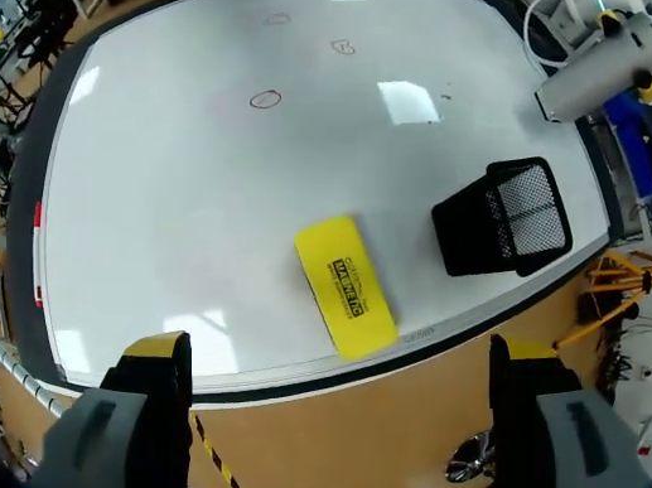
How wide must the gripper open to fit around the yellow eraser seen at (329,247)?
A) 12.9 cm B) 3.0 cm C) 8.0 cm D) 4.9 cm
D
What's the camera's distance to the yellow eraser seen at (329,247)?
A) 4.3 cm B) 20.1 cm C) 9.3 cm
B
